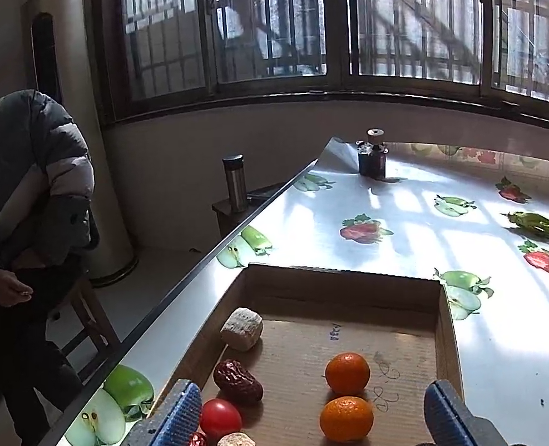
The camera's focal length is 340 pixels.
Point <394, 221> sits 49 centimetres from the camera.
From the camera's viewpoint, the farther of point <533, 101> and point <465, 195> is point <533, 101>.
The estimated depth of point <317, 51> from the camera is 139 centimetres.
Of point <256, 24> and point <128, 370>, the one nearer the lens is point <128, 370>.
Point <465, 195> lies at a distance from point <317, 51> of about 110 centimetres.
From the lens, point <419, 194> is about 58 centimetres away.
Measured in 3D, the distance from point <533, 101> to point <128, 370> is 154 centimetres.
